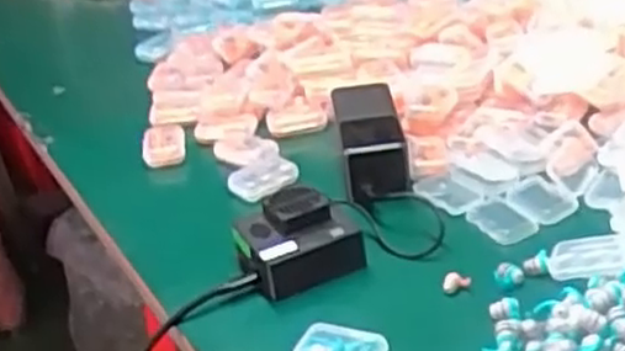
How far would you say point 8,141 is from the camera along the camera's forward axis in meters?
2.324

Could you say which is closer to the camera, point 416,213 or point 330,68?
point 416,213

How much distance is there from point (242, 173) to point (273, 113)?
109mm

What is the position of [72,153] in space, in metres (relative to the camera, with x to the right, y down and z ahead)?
(-0.236, -0.020, 0.915)

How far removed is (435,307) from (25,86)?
674 millimetres

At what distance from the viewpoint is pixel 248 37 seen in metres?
1.048

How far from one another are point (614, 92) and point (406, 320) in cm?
31.7

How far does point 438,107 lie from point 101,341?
1252 mm

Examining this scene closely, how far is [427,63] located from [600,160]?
9.29 inches

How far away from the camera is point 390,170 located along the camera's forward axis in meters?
0.711

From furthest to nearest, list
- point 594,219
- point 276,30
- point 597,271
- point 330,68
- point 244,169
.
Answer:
point 276,30
point 330,68
point 244,169
point 594,219
point 597,271

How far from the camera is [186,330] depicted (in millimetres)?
617

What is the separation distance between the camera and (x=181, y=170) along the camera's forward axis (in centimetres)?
84.8

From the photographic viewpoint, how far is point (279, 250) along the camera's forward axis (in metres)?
0.633

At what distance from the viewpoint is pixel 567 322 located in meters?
0.503

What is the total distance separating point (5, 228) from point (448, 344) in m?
1.853

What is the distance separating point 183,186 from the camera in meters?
0.825

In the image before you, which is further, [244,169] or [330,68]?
[330,68]

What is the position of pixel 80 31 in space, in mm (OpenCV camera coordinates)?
(-318, -198, 1297)

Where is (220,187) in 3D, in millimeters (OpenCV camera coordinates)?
(-80, 11, 791)

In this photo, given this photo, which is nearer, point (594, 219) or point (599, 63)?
point (594, 219)

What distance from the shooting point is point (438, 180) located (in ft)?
2.408

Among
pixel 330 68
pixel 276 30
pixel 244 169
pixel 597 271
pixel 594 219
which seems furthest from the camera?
pixel 276 30
